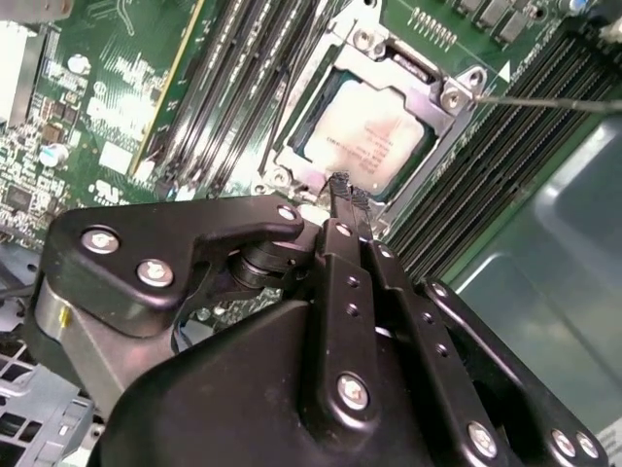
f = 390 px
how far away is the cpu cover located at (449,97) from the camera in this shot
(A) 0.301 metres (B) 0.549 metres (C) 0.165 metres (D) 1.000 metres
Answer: (C)
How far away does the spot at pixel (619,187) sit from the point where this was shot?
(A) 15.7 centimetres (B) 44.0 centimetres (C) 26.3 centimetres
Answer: (A)
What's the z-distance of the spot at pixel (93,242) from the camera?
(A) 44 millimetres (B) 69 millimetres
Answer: (B)
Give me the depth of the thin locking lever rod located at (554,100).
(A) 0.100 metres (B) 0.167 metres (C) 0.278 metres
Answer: (B)
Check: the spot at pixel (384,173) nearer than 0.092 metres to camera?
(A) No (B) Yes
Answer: (A)
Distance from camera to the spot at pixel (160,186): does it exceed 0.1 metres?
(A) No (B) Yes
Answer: (B)
